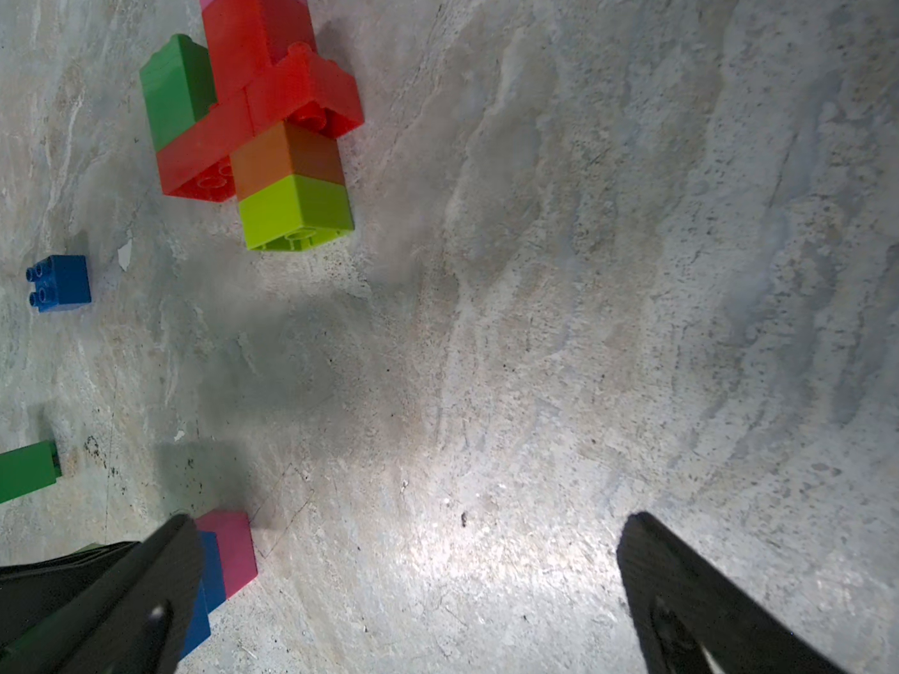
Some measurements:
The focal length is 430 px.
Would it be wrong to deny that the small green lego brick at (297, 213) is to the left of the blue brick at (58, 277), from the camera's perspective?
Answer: no
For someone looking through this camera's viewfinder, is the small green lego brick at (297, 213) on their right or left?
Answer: left
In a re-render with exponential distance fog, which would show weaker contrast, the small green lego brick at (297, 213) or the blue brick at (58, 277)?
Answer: the blue brick
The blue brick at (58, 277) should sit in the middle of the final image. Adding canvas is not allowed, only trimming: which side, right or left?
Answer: right
